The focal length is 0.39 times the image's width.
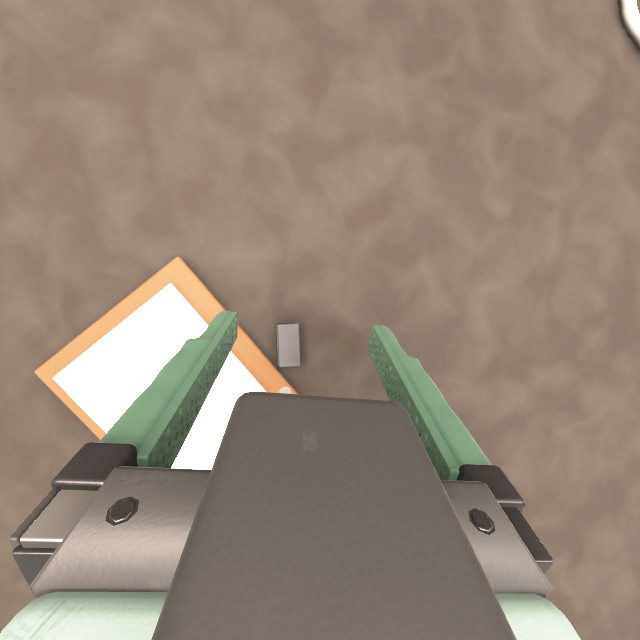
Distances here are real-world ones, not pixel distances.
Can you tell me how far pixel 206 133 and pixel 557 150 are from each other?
0.334m

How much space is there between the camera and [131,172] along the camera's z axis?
0.238m

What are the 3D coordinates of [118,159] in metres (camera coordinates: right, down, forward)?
(-0.174, -0.138, 0.236)

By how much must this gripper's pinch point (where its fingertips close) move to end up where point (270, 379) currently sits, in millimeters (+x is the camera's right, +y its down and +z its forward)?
(-37, 48, 85)

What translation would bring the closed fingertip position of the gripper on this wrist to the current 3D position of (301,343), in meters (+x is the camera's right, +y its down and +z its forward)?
(-0.008, 0.016, 0.091)

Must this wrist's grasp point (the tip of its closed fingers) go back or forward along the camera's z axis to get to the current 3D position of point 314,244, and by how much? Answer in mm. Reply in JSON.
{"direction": "forward", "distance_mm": 87}

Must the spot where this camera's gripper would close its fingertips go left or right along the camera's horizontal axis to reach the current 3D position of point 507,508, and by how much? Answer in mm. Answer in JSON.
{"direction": "right", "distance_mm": 56}

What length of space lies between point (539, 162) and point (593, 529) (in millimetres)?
392

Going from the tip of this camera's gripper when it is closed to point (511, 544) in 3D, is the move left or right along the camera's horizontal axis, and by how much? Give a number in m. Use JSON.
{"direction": "right", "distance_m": 0.045}

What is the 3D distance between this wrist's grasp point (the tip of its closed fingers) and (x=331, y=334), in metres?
0.095

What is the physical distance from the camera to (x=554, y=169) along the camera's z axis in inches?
10.65

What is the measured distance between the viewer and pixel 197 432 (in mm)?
249

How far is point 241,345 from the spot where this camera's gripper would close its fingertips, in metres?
0.104

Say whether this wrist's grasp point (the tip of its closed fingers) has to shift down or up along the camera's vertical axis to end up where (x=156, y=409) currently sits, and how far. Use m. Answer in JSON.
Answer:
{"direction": "down", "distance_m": 0.021}

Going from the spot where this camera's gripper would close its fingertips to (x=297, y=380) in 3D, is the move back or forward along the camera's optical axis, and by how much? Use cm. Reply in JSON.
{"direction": "forward", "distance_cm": 9.3}

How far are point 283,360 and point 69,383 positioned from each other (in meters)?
0.184

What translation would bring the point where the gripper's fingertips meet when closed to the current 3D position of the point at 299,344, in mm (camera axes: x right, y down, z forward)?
(-10, 16, 82)

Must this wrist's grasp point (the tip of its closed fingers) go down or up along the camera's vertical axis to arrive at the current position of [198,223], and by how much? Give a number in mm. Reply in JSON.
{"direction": "up", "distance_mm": 93}

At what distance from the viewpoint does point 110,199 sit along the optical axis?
0.238m

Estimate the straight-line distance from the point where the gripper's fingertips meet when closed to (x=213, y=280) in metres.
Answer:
0.126
